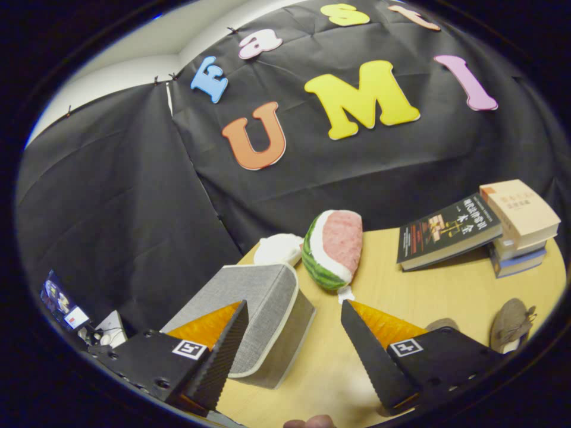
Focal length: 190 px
1. distance from camera to point 326,120? (in inches) Number only.
25
2. depth of the wooden table located at 449,291
(in inches) Number only.
10
3. For point 233,88 and point 453,215, how much farther from the camera is the first? (in inches) Number only.
15
4. Report the depth value at point 168,310. (in inches) Number only.
30
5. Give me the range from the camera to point 210,235. (in inches) Number only.
41
6. How far is point 258,350 from where the picture was taken? (in inches) Number only.
8
7. How far off is point 453,215 from the wooden table located at 449,291? (in inches) Number only.
9
